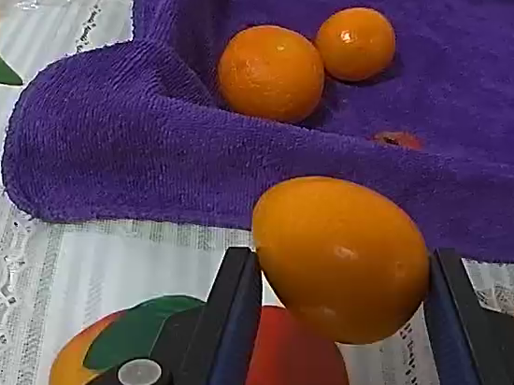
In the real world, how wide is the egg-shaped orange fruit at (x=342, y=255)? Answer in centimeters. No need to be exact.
about 4 cm
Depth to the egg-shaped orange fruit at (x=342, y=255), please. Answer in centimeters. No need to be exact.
about 11 cm
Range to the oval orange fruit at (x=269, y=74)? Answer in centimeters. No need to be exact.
about 20 cm
